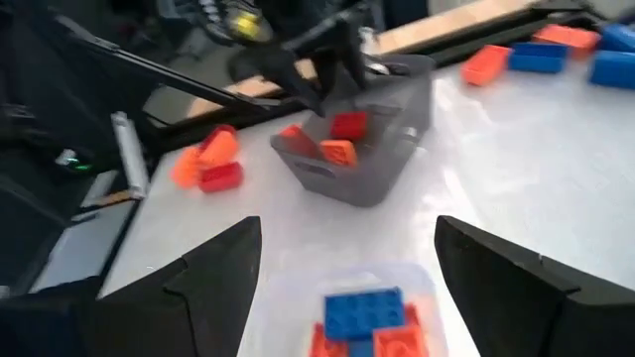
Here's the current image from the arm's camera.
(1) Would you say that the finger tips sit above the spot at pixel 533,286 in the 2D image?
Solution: yes
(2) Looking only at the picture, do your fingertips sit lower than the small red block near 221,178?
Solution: yes
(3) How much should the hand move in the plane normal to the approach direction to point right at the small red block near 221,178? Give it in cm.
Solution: left by 15.1 centimeters and down by 11.1 centimeters
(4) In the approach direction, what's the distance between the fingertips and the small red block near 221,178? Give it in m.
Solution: 0.346 meters
